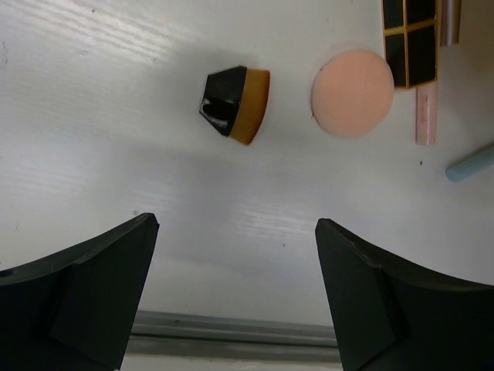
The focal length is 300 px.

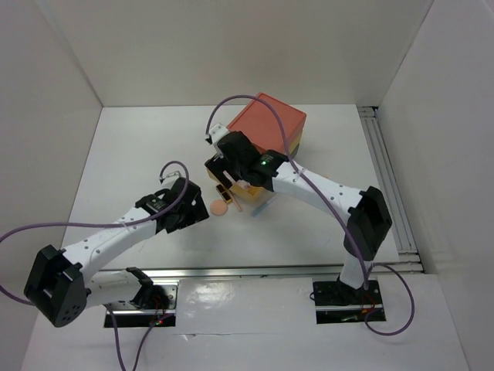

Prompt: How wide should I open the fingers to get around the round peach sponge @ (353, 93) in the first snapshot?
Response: about 5.9 cm

